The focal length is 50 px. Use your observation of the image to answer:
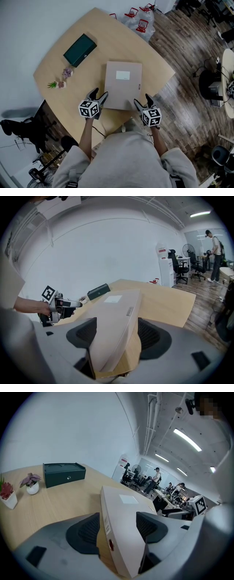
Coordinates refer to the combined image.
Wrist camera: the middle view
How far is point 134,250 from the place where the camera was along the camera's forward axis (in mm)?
987

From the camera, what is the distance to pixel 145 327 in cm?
6.2

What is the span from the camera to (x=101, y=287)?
2.009ft

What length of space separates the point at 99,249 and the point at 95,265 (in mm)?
301

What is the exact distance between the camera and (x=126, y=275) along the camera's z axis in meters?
1.08

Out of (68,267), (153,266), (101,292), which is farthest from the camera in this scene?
(153,266)

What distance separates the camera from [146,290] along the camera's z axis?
352 millimetres

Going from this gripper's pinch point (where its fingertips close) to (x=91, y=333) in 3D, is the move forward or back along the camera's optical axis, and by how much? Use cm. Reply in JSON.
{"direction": "back", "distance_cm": 3.8}

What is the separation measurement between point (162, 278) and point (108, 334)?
75.07 inches

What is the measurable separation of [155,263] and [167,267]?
33.9 cm

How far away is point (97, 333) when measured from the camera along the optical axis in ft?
0.40

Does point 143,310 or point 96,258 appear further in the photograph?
point 96,258

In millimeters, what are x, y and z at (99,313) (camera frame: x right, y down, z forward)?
(-70, 89, 205)

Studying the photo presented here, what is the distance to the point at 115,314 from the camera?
0.17 meters

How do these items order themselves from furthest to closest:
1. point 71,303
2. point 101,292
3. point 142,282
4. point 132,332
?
1. point 101,292
2. point 142,282
3. point 71,303
4. point 132,332

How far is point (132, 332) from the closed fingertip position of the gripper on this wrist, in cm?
9.6

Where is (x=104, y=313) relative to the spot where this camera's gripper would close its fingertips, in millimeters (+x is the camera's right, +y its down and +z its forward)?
(-42, 33, 87)

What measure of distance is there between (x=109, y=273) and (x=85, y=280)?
444 mm

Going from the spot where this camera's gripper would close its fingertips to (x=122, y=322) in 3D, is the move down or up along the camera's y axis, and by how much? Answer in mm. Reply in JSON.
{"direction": "down", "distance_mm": 32}

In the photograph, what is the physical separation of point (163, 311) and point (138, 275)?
1113 millimetres

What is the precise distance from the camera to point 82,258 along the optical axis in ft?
2.57

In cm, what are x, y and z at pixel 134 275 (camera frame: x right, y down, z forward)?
(34.9, -30.8, 112.7)

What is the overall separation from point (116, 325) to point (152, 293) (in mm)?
269

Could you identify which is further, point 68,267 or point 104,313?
point 68,267

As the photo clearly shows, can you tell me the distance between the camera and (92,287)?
0.95 meters

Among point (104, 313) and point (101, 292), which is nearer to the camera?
point (104, 313)

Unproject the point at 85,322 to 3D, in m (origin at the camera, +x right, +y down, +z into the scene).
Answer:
(-0.048, 0.048, 0.069)
